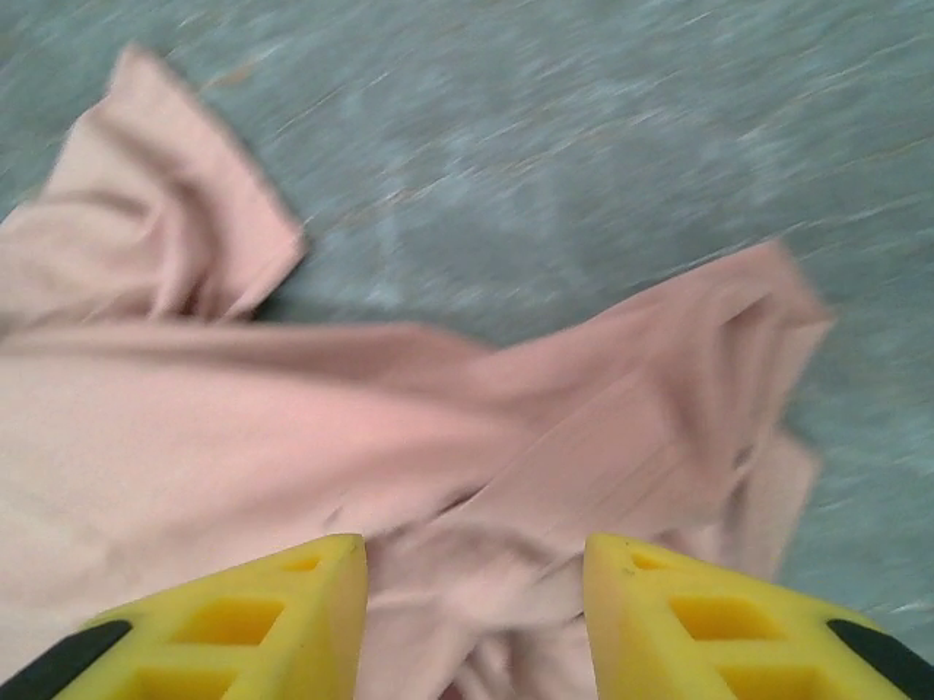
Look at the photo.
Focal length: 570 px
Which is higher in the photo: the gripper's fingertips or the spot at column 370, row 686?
The gripper's fingertips
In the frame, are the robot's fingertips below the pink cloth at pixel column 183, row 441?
Yes
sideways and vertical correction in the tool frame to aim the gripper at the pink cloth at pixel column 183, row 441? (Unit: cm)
Left 10.5 centimeters / down 4.8 centimeters
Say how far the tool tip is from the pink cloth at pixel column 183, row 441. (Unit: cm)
Roughly 15.3 centimeters
